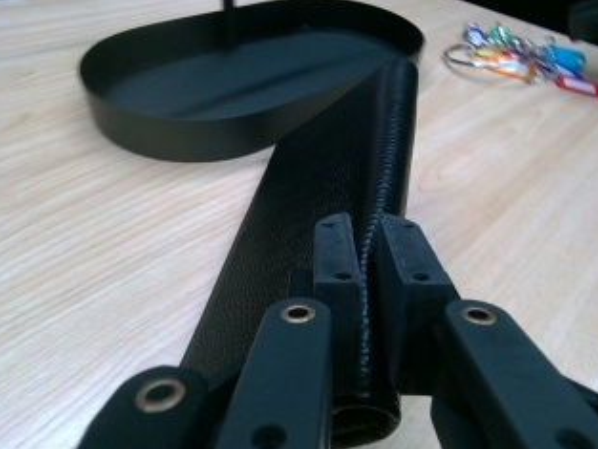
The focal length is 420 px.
Measured from the camera, the spot at pixel (167, 107) is 306 mm away.
Looking at the spot at pixel (453, 77) and the spot at pixel (73, 138), the camera sits closer to the spot at pixel (73, 138).
Of the spot at pixel (572, 331) and the spot at pixel (151, 138), the camera is closer to the spot at pixel (572, 331).
From the spot at pixel (151, 138) to the spot at pixel (167, 107) it is 63 mm.
From the lens, the spot at pixel (434, 44) is about 439 mm away.
